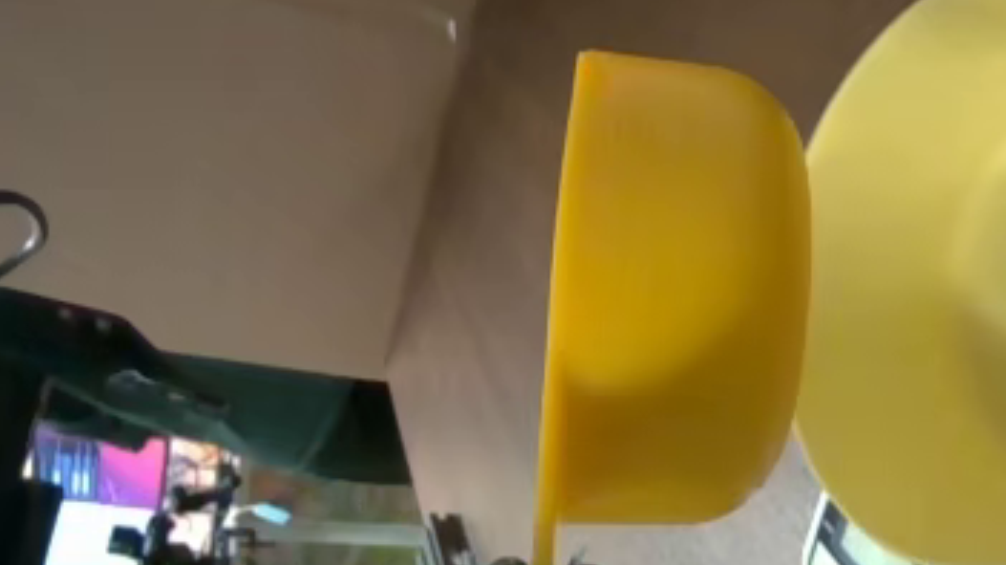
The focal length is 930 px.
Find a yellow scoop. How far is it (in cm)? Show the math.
Location: (677, 293)
Endpoints: (552, 317), (801, 333)
Size in the image = sqrt((801 - 552)^2 + (333 - 317)^2) = 250 px
Real size ≈ 2.8 cm
Depth = focal length * real size / size in the image = 930 * 2.8 / 250 = 10.4 cm
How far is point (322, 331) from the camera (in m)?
1.060
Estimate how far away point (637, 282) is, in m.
0.102
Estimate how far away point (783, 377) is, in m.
0.105
